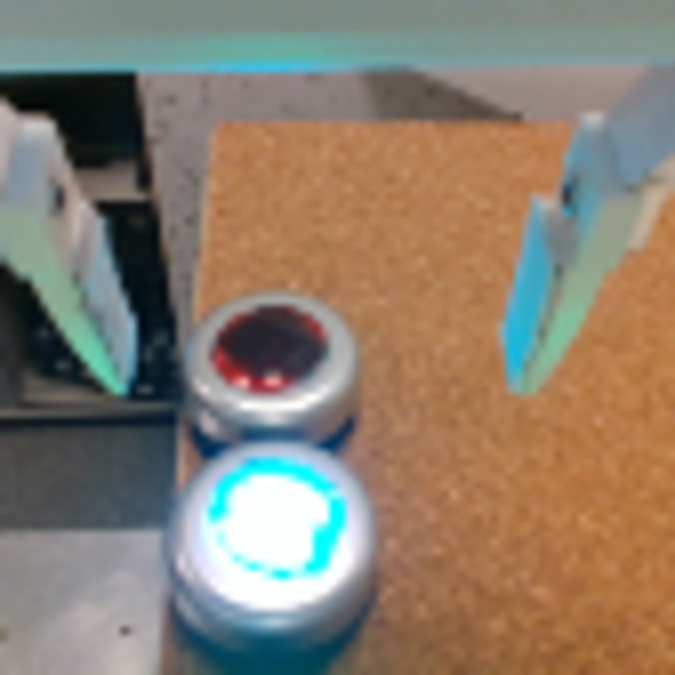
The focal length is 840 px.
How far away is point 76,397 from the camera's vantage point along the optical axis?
1.696 m

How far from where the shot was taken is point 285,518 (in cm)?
26.2

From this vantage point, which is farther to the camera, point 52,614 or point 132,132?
point 132,132

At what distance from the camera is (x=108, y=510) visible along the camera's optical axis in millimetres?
1609

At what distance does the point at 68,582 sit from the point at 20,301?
1.058 metres

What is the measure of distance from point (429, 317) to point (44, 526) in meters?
1.391

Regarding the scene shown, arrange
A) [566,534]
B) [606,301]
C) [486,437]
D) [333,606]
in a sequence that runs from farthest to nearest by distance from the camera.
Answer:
[606,301], [486,437], [566,534], [333,606]

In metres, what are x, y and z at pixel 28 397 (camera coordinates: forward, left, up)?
(1.692, 0.630, -0.118)

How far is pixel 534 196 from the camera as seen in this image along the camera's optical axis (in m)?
0.437

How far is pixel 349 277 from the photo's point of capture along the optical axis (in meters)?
0.393

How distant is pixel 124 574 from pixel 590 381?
500mm

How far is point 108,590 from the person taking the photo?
27.99 inches

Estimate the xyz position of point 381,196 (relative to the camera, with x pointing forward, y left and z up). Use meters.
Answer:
(0.433, -0.019, 0.073)

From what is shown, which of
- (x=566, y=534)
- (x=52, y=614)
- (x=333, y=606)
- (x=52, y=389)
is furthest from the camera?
(x=52, y=389)

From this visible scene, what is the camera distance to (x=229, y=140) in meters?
0.464

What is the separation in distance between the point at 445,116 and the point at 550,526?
2.557 feet

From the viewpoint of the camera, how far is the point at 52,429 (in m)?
1.726

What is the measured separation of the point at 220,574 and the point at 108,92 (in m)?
1.371

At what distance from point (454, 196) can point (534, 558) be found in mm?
203

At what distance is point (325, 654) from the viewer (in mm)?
275

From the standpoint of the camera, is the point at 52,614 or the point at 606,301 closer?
the point at 606,301

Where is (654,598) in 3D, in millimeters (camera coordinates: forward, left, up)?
(291, -105, -89)

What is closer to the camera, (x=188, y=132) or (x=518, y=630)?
(x=518, y=630)
